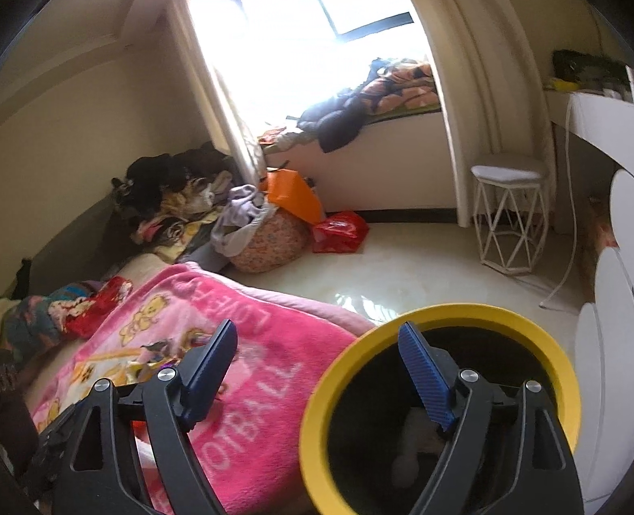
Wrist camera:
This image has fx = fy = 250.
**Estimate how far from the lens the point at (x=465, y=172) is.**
88.6 centimetres or so.

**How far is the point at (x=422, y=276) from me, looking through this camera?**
It's about 107.8 centimetres away.

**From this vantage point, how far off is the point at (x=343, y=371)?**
Estimated at 24.5 centimetres.

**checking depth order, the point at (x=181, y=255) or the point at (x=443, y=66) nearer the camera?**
The nearer one is the point at (x=443, y=66).

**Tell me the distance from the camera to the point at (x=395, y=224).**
153.9 centimetres from the camera.

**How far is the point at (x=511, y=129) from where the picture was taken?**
74.0 centimetres, roughly.

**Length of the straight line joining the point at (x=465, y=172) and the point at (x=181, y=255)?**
Straight line: 176.0 centimetres.

